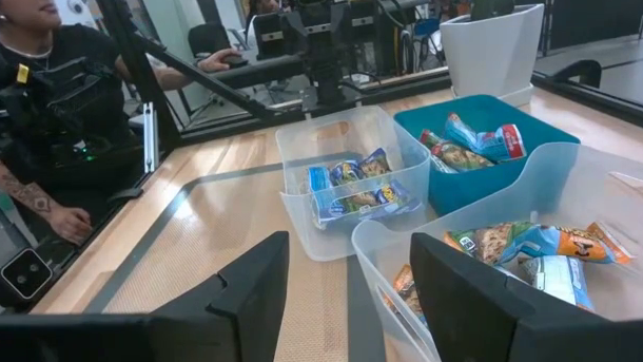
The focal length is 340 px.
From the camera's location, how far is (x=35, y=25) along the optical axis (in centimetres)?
70.3

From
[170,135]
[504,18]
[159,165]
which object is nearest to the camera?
[504,18]

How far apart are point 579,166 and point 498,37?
11.76 inches

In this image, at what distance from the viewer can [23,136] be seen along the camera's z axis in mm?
669

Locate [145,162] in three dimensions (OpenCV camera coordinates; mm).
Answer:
(-335, -36, 650)

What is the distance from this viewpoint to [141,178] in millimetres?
619

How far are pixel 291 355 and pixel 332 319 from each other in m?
0.041

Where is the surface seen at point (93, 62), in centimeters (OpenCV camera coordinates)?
(-52.5, -27.1, 78.1)

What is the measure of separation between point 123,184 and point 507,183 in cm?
69.3

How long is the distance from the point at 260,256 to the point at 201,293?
0.022 meters

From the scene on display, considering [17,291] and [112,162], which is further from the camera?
[112,162]

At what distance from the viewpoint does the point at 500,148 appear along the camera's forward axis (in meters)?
0.358

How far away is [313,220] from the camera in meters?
0.302

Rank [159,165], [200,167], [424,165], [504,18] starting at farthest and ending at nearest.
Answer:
[159,165]
[200,167]
[504,18]
[424,165]

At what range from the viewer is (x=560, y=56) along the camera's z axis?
3537 mm

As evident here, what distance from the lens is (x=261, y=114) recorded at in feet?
2.424

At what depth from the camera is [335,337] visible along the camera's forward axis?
0.253m

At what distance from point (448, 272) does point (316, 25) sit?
20.04 inches

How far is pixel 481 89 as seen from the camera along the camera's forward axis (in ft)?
1.799

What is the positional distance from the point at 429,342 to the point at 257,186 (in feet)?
1.232

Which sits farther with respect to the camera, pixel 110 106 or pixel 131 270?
pixel 110 106

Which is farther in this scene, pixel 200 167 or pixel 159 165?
pixel 159 165

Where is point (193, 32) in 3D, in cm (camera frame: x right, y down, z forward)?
(-123.6, -143.3, 330.0)
